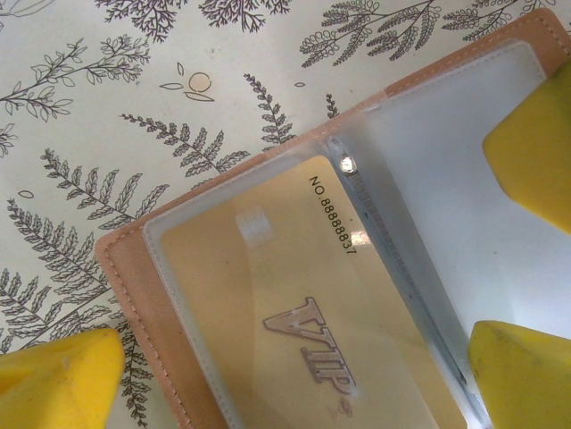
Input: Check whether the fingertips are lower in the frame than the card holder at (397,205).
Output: yes
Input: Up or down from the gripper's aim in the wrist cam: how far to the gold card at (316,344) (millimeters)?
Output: 2 down
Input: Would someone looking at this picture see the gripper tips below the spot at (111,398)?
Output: no
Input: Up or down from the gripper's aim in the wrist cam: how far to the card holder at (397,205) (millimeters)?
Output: 28 up
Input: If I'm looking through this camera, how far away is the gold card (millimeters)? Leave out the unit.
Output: 96
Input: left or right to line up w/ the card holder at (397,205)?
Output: right
